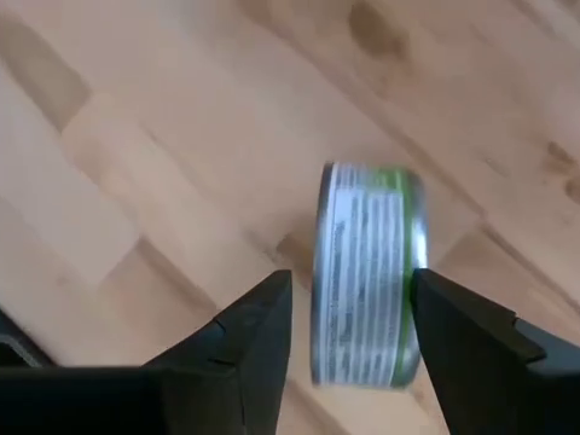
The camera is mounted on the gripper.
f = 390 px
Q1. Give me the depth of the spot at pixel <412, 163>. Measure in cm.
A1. 18.6

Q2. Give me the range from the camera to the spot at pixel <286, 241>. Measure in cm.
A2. 20.1

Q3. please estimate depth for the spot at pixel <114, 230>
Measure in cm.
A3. 21.9

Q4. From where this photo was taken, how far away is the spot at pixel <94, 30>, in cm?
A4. 21.1

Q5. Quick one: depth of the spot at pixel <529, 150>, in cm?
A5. 17.5

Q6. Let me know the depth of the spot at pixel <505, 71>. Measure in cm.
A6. 17.5

